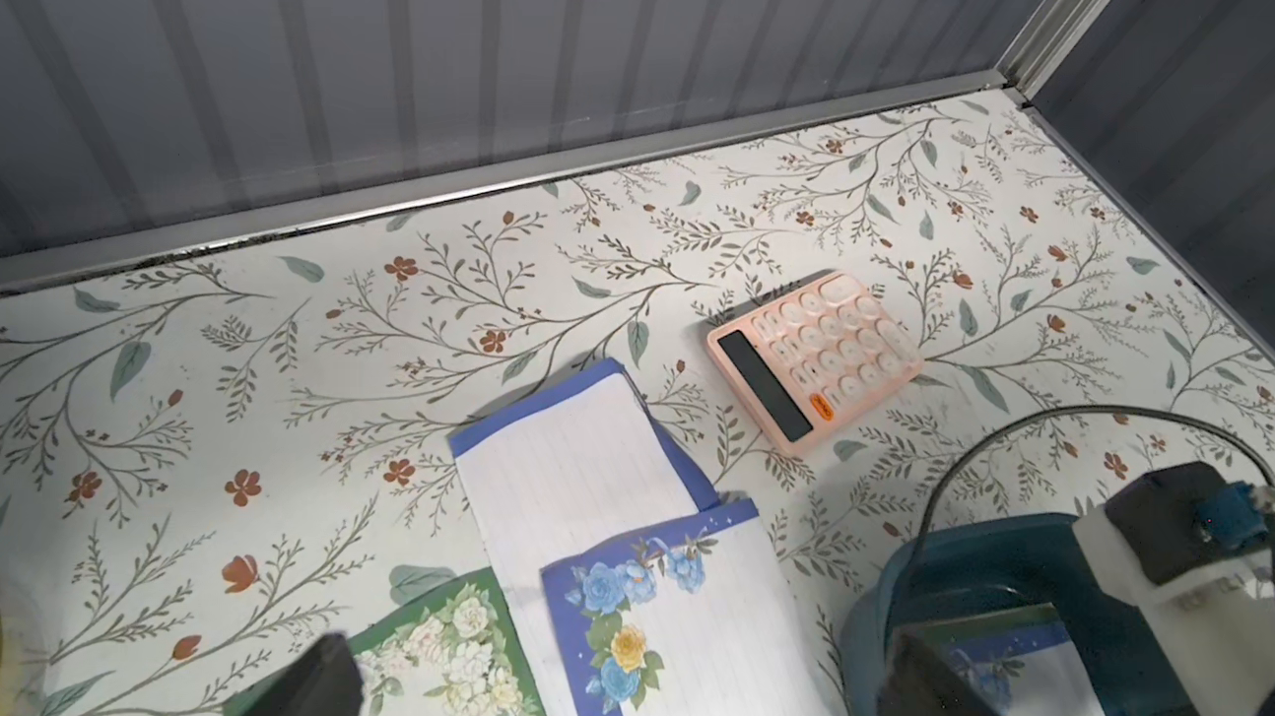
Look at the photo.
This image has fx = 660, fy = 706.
Query: What's the pinkish calculator's width? Tell me briefly.
Result: Close to 90 mm.
Query: Depth to the pinkish calculator, please. Tell me briefly.
Result: About 423 mm from the camera.
